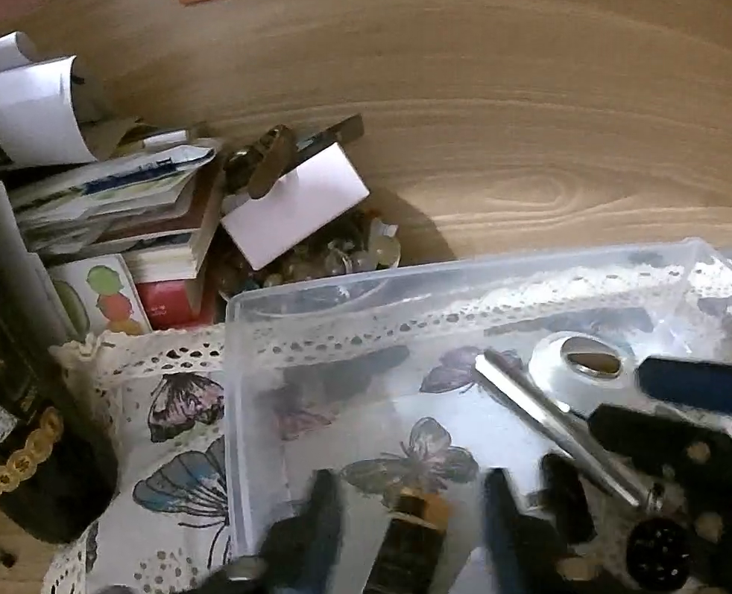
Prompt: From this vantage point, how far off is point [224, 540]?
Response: The depth is 16.2 centimeters.

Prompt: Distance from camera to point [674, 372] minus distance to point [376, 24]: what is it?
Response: Close to -11.4 centimeters.

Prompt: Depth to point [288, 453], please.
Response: Depth: 20.1 centimeters.

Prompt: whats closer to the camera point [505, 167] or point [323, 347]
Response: It's point [323, 347].

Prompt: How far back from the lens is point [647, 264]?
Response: Point [647, 264] sits about 21.9 centimeters away.

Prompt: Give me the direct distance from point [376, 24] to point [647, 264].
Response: Roughly 21.3 centimeters.

